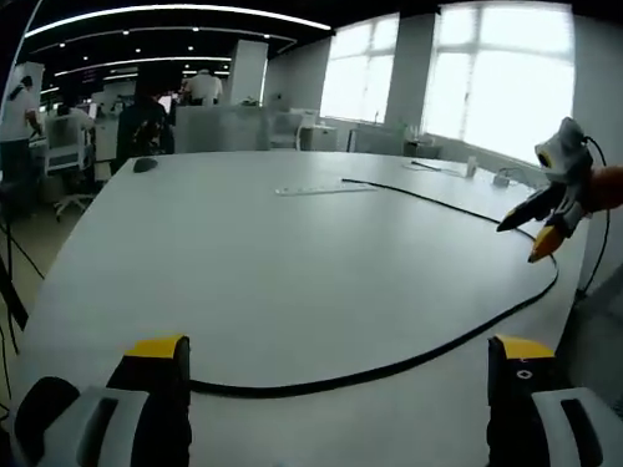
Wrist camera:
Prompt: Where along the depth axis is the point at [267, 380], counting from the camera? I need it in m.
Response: ~0.184 m.

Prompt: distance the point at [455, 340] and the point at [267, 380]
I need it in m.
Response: ~0.188 m.

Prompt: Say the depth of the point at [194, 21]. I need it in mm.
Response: ~3779 mm.

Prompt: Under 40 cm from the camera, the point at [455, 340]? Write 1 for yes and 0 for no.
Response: 1

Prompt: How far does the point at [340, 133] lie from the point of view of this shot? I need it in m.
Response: ~3.967 m.

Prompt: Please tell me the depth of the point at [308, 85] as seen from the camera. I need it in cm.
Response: ~491.1 cm.

